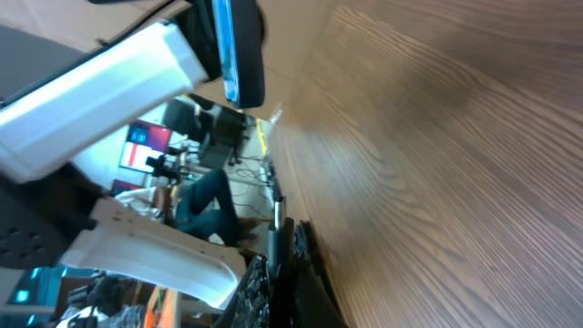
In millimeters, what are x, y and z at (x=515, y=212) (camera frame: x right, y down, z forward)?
(209, 46, 271)

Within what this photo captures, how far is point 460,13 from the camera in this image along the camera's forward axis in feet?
1.264

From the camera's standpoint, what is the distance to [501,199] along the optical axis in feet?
0.929

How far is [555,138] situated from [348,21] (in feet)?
1.591

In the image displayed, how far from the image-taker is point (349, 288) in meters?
0.421

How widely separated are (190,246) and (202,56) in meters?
0.230

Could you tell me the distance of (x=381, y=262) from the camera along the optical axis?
386 millimetres

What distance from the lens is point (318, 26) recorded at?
76.0 centimetres

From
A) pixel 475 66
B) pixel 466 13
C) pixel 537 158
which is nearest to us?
pixel 537 158

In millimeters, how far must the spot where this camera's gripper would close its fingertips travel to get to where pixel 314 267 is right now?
436

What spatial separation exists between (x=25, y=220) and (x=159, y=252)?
12.3cm

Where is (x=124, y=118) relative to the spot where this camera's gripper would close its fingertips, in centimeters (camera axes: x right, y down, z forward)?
(-13.6, -7.1, 14.8)

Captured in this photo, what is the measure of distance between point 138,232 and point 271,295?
0.978ft

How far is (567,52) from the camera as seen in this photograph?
270 mm

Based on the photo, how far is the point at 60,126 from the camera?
0.231m

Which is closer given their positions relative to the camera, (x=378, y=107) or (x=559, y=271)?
(x=559, y=271)

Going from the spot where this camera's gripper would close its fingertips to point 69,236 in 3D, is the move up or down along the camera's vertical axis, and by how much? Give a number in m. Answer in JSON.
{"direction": "down", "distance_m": 0.032}

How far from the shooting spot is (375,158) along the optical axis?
448 millimetres

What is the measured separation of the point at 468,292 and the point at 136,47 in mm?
365

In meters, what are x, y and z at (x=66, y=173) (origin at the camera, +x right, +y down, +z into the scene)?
(-0.227, 0.011, 0.298)

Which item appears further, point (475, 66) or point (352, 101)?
point (352, 101)

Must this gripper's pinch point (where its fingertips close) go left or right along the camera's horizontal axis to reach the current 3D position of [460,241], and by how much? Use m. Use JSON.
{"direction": "right", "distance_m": 0.179}

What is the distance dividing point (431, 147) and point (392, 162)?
0.063 metres

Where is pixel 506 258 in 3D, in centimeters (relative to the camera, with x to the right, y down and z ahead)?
(19.7, 8.7, 26.6)

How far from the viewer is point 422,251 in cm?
34.0

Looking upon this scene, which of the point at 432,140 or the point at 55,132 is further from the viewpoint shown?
the point at 432,140

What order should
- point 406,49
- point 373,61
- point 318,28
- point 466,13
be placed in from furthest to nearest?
point 318,28 > point 373,61 > point 406,49 > point 466,13
